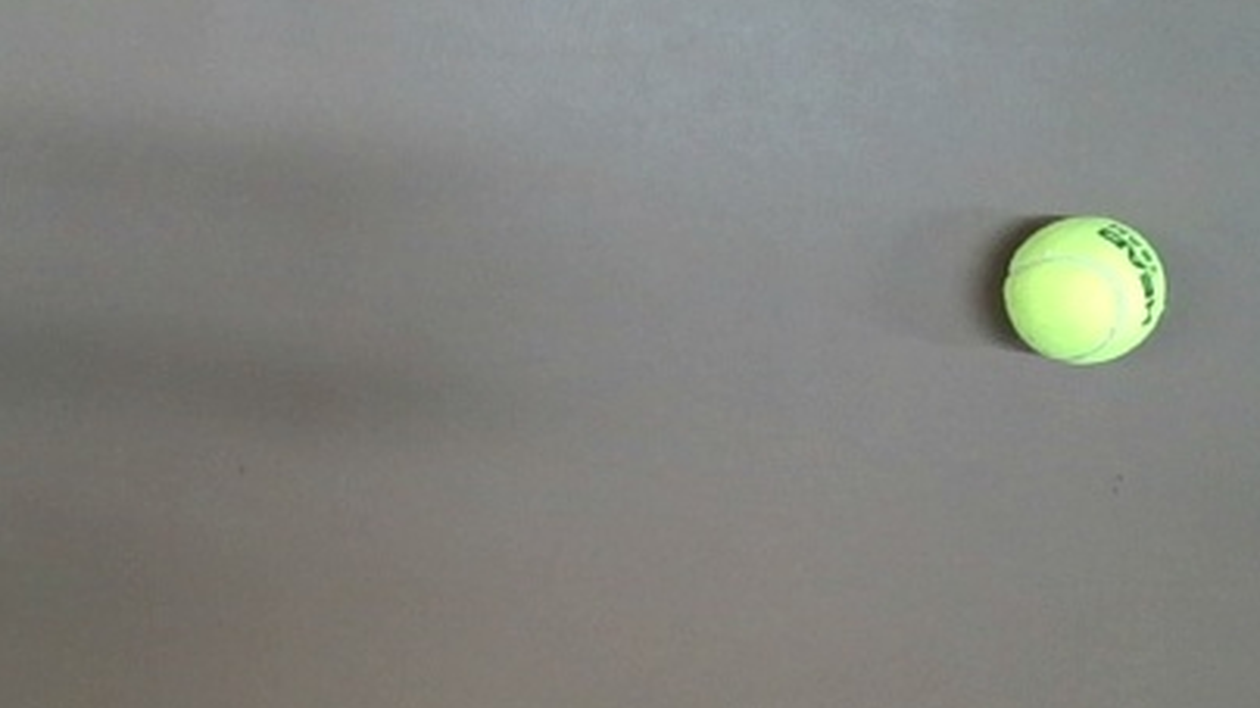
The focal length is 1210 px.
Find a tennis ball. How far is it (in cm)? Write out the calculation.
Pixel: (1086, 282)
Edge pixels: (1085, 216), (1085, 363)
Size in pixels = 363 - 216 = 147 px
Real size: about 6.5 cm
Distance from the camera = focal length * real size / size in pixels = 1210 * 6.5 / 147 = 53.5 cm
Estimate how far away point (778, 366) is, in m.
0.59
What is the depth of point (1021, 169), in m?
0.57
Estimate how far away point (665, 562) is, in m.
0.61
